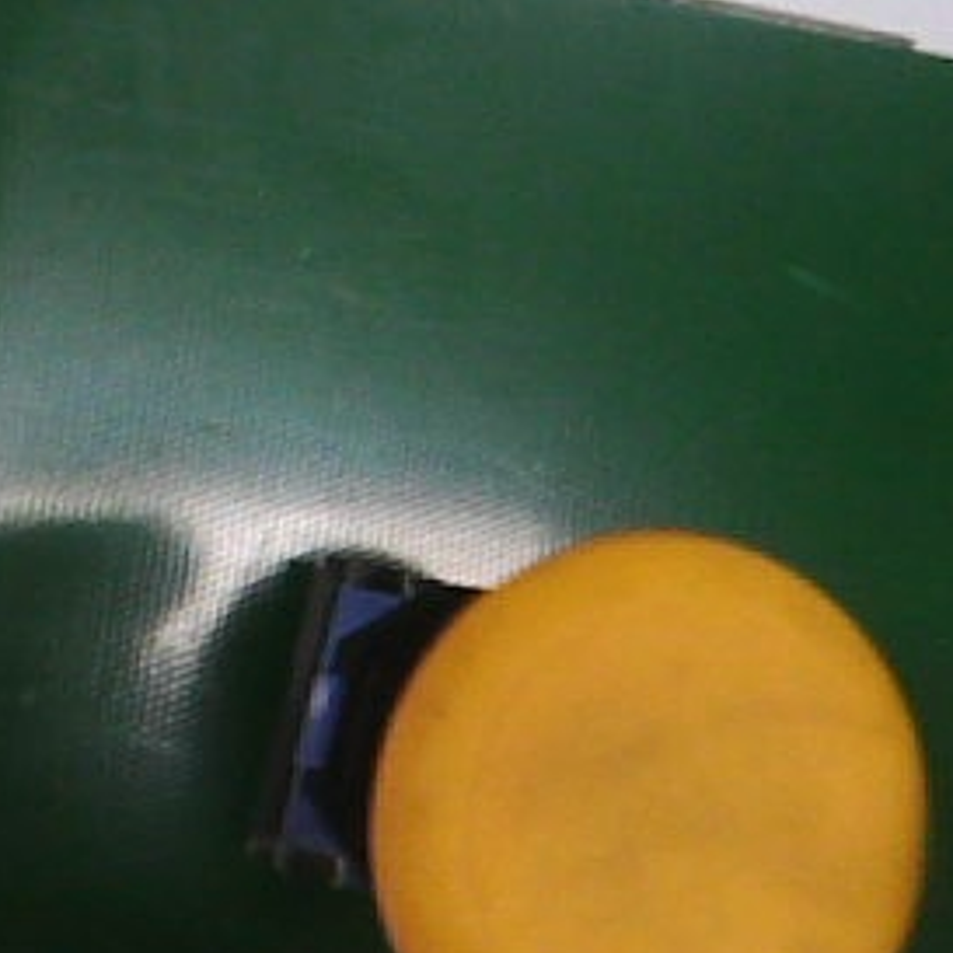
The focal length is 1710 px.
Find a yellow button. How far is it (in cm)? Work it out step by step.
Location: (647, 790)
Opposite edges: (371, 825), (923, 825)
Size in pixels = 923 - 371 = 552 px
True size: about 3.8 cm
Distance from the camera = focal length * true size / size in pixels = 1710 * 3.8 / 552 = 11.8 cm
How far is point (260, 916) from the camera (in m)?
0.179
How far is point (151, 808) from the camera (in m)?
0.179
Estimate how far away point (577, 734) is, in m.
0.114
